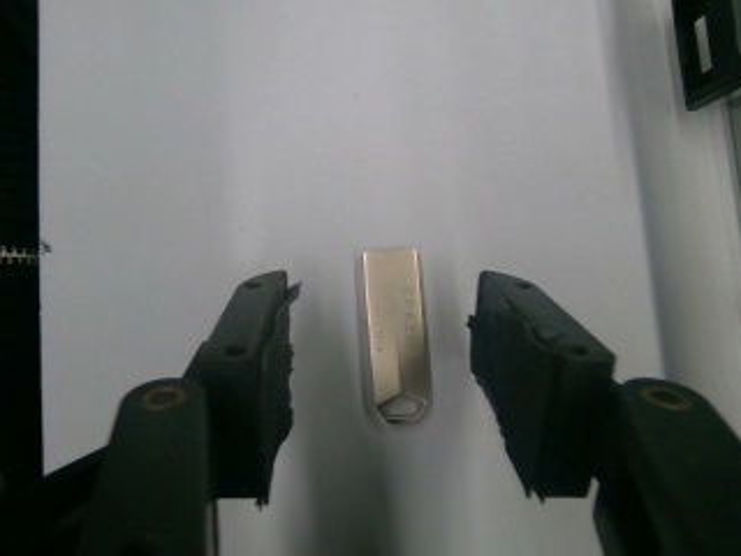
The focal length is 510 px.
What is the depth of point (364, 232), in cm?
11.6
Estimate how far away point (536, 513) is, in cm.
11.0
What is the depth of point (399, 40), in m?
0.119
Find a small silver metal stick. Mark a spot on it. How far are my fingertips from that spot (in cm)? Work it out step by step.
Where the fingertips would meet: at (379, 307), depth ≈ 11.2 cm
Small silver metal stick: at (394, 337), depth ≈ 11.1 cm
Forward = object depth - fingertip depth = 11.1 - 11.2 = -0.1 cm
Right of the fingertips ≈ 0.3 cm
Down from the fingertips ≈ 0.6 cm
Distance = sqrt(forward^2 + right^2 + down^2) = sqrt((-0.1)^2 + 0.3^2 + 0.6^2) = 0.7 cm
